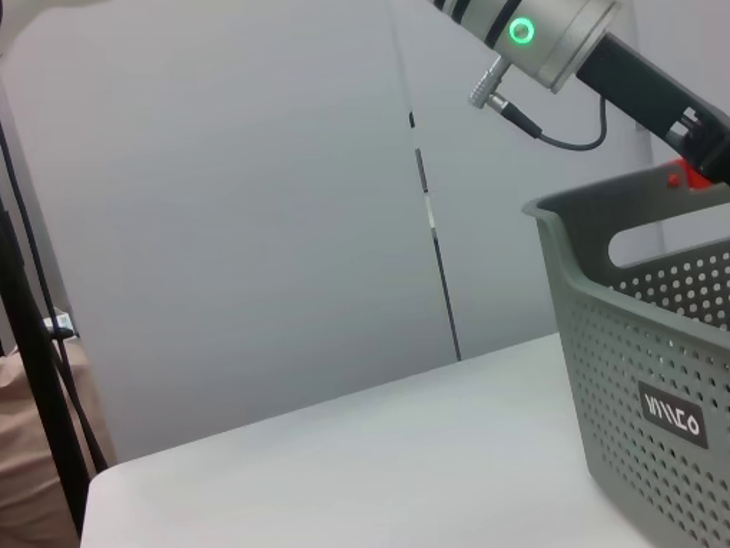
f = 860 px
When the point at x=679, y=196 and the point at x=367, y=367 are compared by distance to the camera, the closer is the point at x=679, y=196.
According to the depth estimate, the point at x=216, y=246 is 945 mm from the camera.
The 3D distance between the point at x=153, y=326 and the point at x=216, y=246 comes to 113 mm.
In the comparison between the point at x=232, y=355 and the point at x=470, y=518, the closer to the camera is the point at x=470, y=518.
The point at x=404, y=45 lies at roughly 914 mm from the camera.
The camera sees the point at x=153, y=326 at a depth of 957 mm.
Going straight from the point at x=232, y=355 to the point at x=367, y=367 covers 152 mm.
